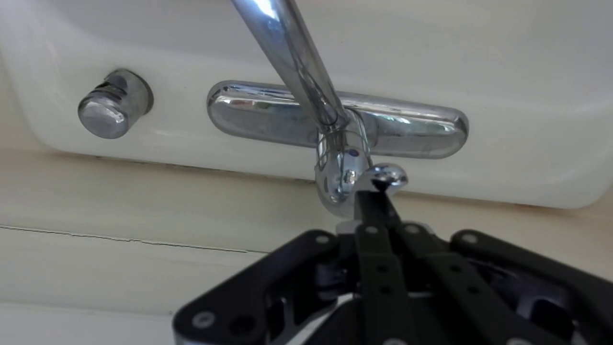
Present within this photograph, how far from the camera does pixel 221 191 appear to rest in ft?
1.284

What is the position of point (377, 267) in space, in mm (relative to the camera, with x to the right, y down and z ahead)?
(19, 26, 98)

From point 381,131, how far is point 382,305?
0.283 metres

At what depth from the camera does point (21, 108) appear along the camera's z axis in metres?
0.359

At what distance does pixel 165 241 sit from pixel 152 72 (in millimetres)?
165

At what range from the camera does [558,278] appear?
3.91 inches

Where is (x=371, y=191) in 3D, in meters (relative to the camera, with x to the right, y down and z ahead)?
(0.030, 0.008, 0.164)

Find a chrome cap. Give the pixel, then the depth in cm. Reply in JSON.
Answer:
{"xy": [113, 105], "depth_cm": 29.5}

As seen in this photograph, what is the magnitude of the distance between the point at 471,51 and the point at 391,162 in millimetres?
130

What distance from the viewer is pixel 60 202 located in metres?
0.364

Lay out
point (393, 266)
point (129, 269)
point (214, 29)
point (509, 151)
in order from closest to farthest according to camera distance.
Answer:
point (393, 266) < point (214, 29) < point (129, 269) < point (509, 151)

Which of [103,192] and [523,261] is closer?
[523,261]

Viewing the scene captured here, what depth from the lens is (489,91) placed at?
1.115 ft

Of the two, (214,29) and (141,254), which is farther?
(141,254)

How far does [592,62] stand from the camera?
32.5cm

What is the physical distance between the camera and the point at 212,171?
40.4cm

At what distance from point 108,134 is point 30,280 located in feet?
0.487

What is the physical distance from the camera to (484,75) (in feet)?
1.088
